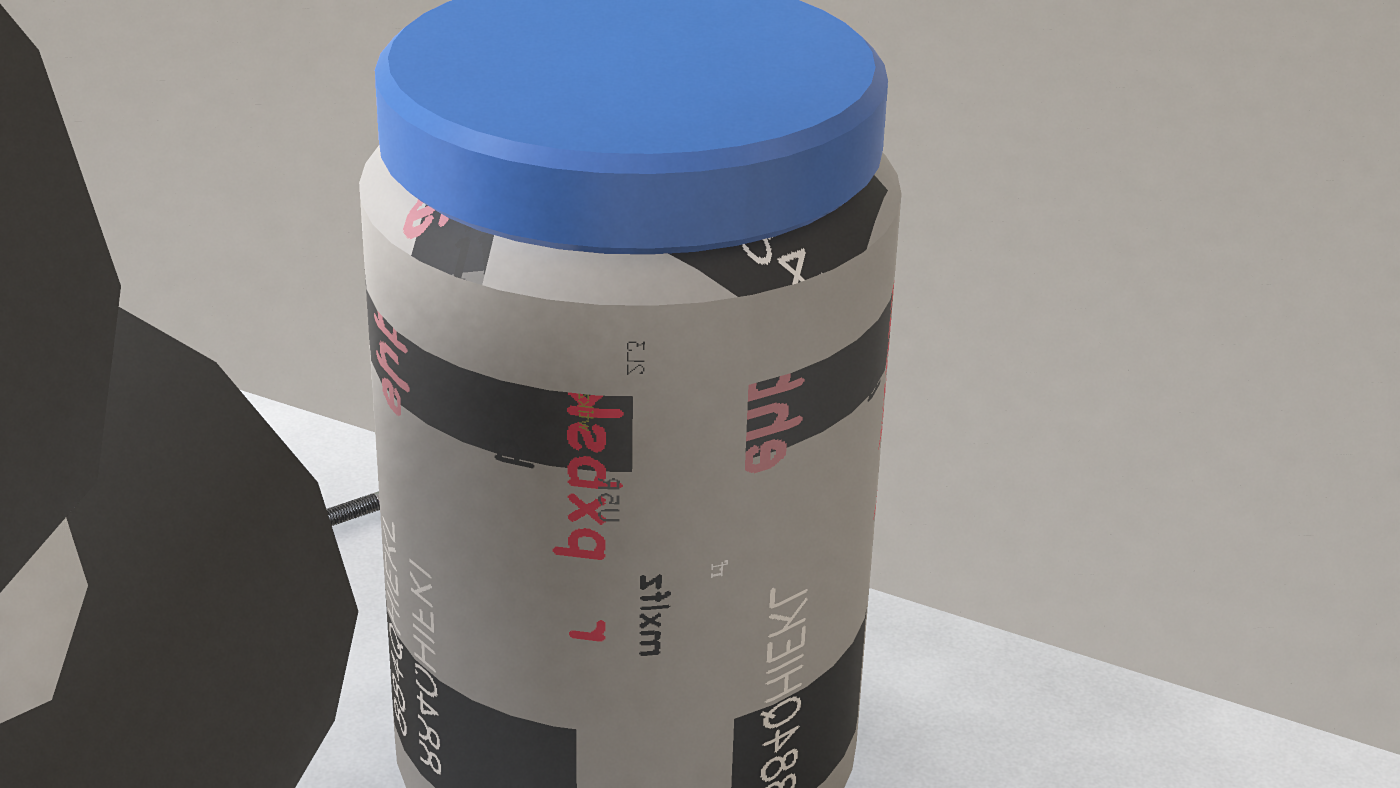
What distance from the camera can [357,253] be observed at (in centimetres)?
241.8

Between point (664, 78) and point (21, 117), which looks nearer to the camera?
point (21, 117)

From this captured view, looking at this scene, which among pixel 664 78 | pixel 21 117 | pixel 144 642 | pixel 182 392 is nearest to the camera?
pixel 21 117

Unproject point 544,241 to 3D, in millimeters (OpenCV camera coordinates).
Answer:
(-21, -21, 282)

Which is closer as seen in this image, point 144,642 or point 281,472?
point 144,642

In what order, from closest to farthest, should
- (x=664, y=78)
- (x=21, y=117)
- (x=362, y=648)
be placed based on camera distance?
(x=21, y=117), (x=664, y=78), (x=362, y=648)

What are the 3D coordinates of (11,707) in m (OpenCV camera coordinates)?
(-0.067, 0.030, 0.201)

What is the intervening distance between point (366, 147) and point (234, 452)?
8.142 ft

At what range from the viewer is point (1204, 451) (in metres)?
2.089

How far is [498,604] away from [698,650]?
3.1cm

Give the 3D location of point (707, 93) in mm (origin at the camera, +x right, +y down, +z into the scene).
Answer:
(1, -43, 294)

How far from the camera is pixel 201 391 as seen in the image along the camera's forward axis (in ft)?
0.805

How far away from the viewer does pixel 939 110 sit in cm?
283.0

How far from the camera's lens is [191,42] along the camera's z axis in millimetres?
2976

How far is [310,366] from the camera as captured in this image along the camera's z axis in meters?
2.191

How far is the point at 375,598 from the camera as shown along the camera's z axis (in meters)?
0.412

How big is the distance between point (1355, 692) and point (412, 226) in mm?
1607

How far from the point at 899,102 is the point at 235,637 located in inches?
105.16

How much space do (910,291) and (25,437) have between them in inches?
88.23

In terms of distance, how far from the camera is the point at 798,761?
0.337m

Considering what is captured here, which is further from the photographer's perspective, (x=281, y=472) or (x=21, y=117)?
(x=281, y=472)

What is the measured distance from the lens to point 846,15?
3.138 meters

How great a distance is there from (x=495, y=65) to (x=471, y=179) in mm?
26
